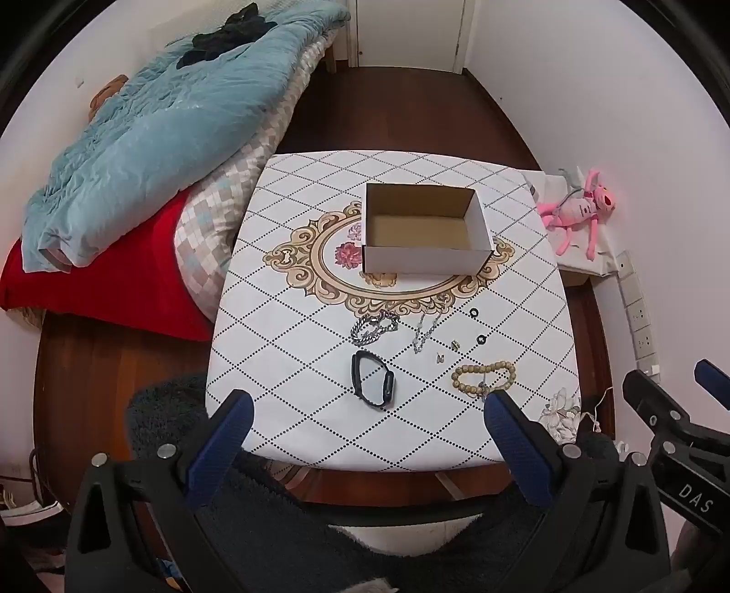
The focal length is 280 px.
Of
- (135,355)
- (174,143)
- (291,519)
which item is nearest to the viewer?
(291,519)

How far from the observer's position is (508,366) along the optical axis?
34.9cm

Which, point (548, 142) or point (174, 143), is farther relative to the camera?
point (548, 142)

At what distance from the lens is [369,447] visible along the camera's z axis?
0.318m

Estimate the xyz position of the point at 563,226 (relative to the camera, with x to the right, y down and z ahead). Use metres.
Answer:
(0.682, -0.292, 0.769)

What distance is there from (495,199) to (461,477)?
2.347 ft

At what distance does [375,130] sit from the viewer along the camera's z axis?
122.5 cm

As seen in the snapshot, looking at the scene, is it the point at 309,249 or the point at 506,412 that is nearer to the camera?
the point at 506,412

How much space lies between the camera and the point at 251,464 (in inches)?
11.53

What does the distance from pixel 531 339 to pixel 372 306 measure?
24.5cm

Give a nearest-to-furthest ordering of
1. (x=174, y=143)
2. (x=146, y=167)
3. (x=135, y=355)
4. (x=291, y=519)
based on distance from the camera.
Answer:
(x=291, y=519) < (x=146, y=167) < (x=174, y=143) < (x=135, y=355)

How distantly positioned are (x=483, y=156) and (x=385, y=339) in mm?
1271

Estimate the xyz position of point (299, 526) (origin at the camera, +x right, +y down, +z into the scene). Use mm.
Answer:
(-80, 258, 252)

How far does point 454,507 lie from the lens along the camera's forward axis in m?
0.320

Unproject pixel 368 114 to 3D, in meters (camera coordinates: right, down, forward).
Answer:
(0.008, -1.089, 1.290)

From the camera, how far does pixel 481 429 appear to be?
324 millimetres

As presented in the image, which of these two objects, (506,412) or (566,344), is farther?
(566,344)

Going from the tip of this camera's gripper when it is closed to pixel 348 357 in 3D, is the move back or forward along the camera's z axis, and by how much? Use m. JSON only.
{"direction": "forward", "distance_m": 0.231}

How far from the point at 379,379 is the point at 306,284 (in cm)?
17.1

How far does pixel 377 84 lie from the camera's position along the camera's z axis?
4.825 ft

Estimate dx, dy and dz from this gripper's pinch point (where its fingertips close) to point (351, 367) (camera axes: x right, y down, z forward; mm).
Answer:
(-20, 39, 222)

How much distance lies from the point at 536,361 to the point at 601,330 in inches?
27.67

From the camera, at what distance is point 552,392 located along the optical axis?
33.7cm

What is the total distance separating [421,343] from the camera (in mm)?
368

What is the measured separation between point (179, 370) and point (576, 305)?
57.34 inches

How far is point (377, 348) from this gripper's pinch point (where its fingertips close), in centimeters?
23.7

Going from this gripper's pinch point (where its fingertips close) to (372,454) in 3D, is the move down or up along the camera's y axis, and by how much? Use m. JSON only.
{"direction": "down", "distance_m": 0.144}
